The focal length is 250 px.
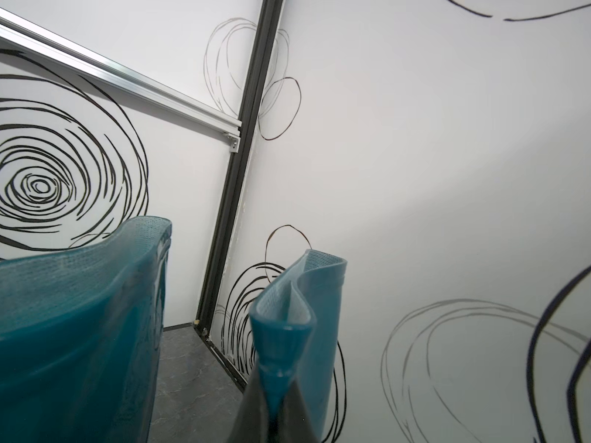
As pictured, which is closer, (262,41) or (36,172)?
(36,172)

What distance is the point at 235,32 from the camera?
488 millimetres

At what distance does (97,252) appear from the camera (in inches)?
4.10

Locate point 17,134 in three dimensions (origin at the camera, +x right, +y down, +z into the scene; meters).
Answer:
(-0.379, -0.111, 0.305)

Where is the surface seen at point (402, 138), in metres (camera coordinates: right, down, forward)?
(0.137, -0.101, 0.335)

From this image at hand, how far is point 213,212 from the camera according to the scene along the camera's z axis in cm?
54.5

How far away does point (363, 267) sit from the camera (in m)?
0.355

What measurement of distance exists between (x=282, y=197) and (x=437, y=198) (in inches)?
9.93

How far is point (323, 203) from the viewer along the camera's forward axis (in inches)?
16.03

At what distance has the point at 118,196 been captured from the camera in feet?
1.332

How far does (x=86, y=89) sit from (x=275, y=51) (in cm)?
35.3

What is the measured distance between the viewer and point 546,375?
0.778ft

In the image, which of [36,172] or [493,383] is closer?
[493,383]

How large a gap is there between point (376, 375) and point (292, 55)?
0.525 m

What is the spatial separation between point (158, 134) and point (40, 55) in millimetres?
167

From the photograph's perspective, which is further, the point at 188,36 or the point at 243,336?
the point at 243,336

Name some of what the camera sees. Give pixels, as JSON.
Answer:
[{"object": "teal boot", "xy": [320, 325]}]

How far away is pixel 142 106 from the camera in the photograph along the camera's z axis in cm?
40.1
